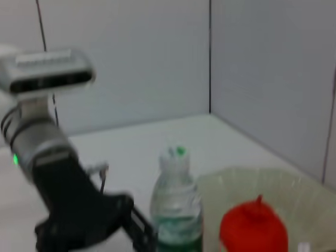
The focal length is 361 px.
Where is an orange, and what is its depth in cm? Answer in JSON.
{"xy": [252, 228], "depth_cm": 44.3}
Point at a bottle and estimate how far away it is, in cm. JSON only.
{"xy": [178, 210], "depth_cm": 37.8}
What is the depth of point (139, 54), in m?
0.870
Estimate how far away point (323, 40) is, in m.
0.572
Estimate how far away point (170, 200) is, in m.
0.379
